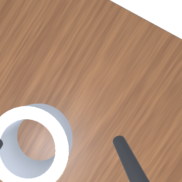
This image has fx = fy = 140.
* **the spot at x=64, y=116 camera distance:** 8.3 in.
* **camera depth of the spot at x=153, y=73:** 8.8 in.
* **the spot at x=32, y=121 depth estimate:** 8.5 in.
